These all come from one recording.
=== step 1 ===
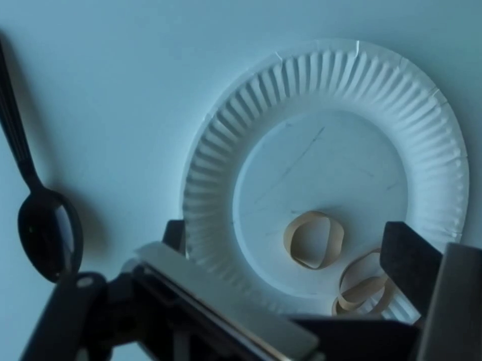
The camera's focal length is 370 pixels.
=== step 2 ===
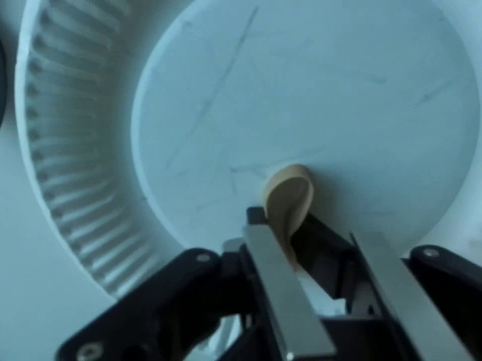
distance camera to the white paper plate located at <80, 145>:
16 cm.
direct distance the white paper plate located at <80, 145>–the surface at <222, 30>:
8 cm.
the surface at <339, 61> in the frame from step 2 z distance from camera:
14 cm.
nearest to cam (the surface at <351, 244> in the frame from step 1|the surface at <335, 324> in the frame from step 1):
The surface at <335, 324> in the frame from step 1.
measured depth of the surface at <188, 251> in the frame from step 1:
24 cm.
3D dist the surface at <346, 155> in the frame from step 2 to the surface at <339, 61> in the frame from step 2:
4 cm.
